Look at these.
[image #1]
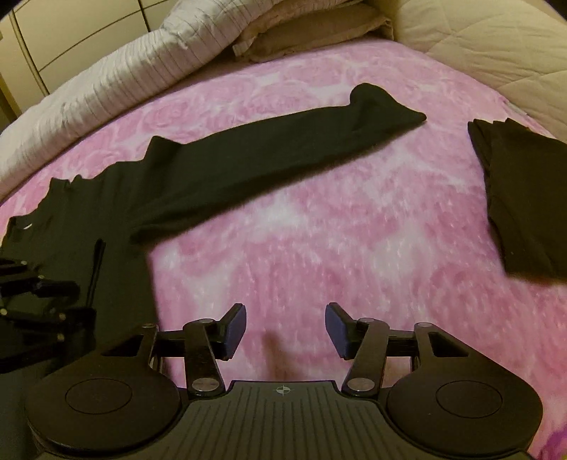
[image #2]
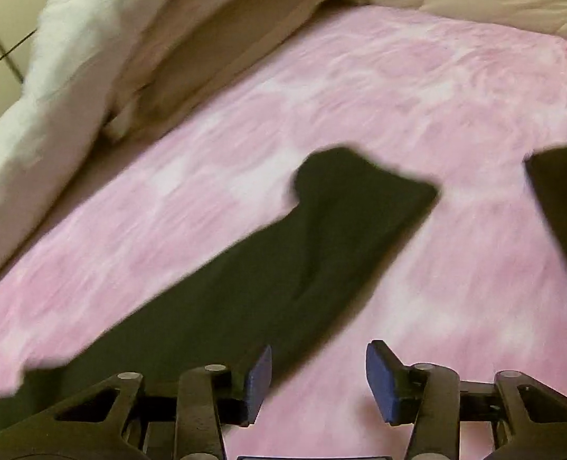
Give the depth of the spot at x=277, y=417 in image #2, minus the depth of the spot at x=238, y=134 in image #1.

-9.5 cm.

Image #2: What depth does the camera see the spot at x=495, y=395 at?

7.4 cm.

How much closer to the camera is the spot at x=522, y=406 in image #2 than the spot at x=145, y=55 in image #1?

31.9 cm.

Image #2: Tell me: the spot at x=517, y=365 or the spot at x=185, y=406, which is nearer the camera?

The spot at x=185, y=406.

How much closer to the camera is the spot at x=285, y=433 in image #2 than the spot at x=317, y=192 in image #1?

3.3 cm.

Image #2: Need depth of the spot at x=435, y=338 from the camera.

19.9 cm.

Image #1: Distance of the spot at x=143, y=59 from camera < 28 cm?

Nope.

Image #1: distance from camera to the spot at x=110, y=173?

30.6 cm.

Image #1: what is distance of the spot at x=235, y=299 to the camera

18.2 cm.

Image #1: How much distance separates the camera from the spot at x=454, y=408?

4.0 cm.

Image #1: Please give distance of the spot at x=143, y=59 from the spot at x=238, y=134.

33.9 cm.

